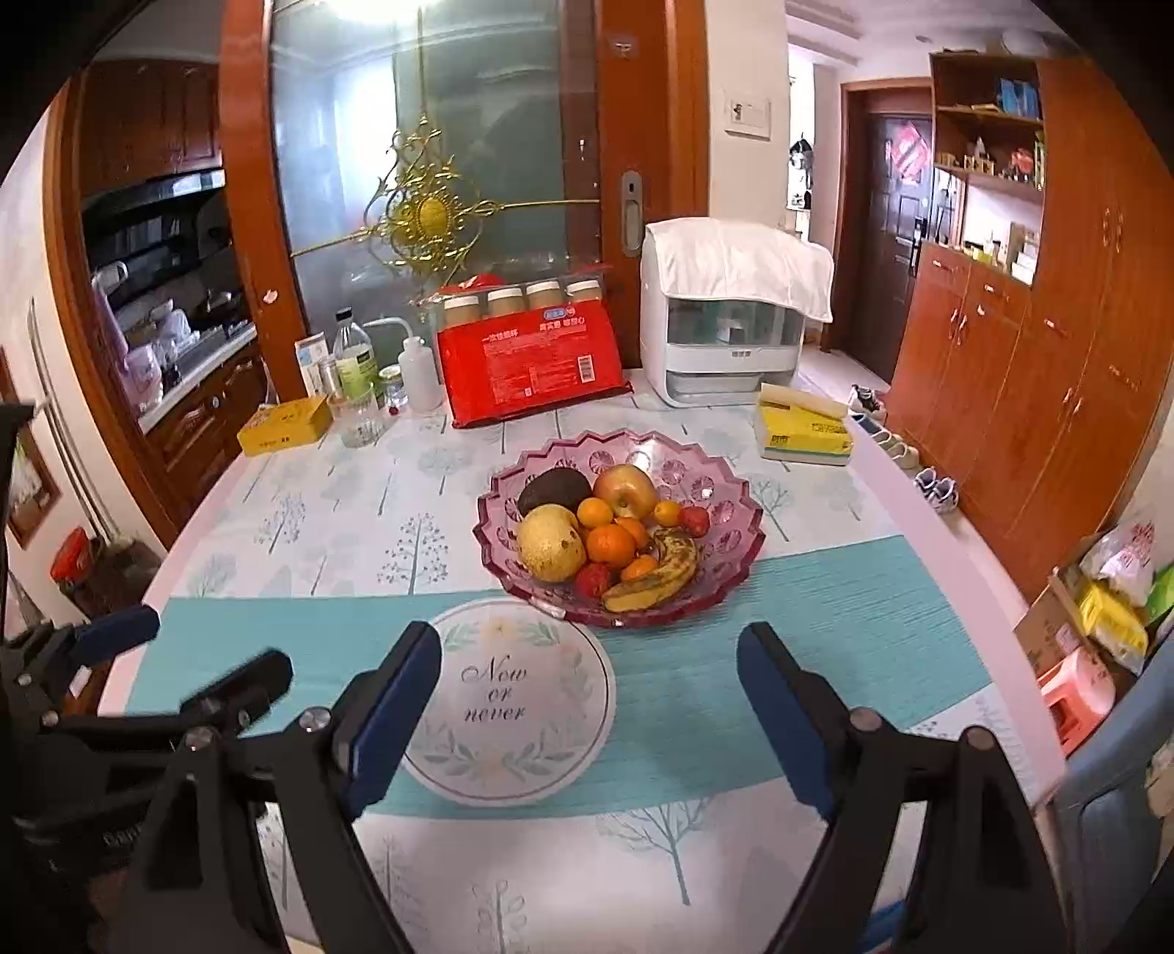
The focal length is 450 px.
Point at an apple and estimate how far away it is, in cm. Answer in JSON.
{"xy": [626, 491], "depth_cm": 45.4}
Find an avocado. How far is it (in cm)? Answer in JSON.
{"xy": [553, 491], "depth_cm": 44.4}
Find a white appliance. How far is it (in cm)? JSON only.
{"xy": [726, 315], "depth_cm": 60.9}
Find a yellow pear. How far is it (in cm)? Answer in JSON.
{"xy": [551, 544], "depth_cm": 38.1}
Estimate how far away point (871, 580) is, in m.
0.42
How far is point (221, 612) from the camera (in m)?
0.40
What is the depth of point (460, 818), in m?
0.27
